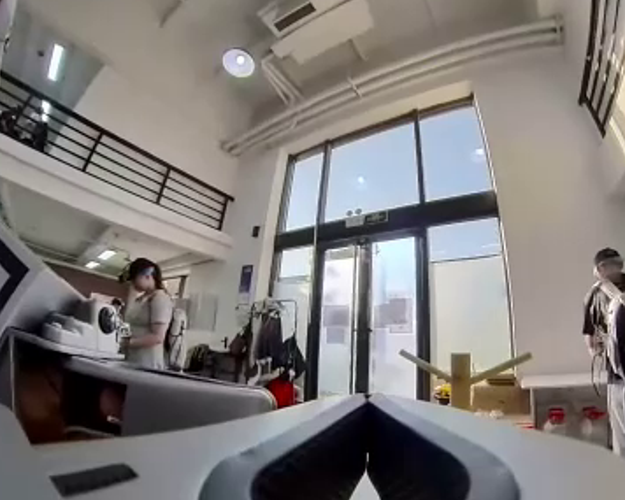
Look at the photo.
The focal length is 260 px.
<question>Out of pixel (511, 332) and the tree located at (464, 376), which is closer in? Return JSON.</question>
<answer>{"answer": "tree located at (464, 376)"}</answer>
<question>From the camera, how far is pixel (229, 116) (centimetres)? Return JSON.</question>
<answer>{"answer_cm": 551.0}</answer>
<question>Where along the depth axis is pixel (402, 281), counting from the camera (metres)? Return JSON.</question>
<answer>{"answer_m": 3.041}</answer>
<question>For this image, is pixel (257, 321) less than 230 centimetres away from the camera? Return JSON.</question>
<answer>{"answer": false}</answer>
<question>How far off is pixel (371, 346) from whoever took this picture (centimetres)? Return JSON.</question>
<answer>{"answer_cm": 304.5}</answer>
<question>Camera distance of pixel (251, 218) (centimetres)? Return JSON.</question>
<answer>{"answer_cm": 482.0}</answer>
